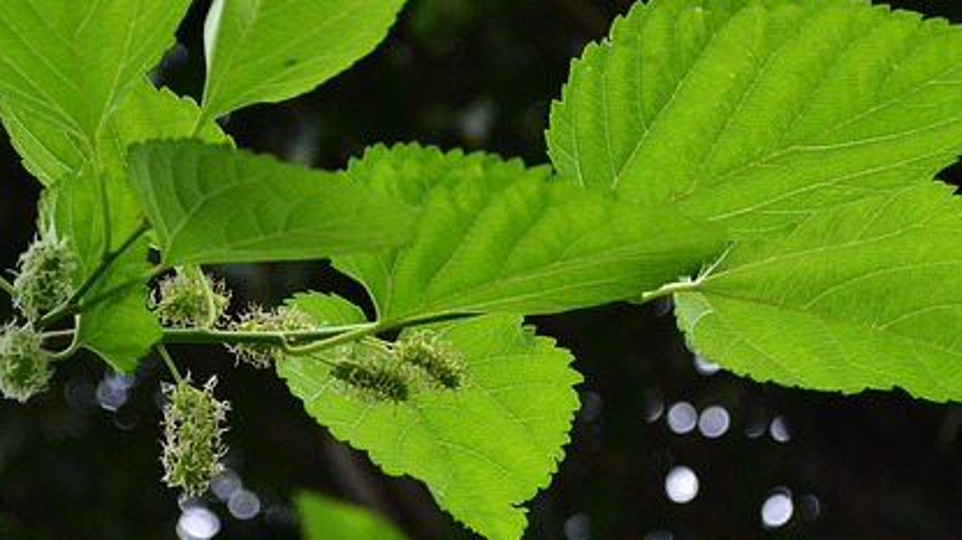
The green leaf at (775, 100) lies at roughly 39.3 centimeters from the camera.
Measured from the camera, the small leaf in foreground at (882, 307) is 40.3 centimeters away.
The distance between the lens and the spot at pixel (54, 318) is 39.2 centimeters.
The range from the camera to the spot at pixel (100, 320) is 38.9 centimeters.
The estimated depth of the unripe green mulberry at (193, 436) from the camera is 40.6 centimeters.
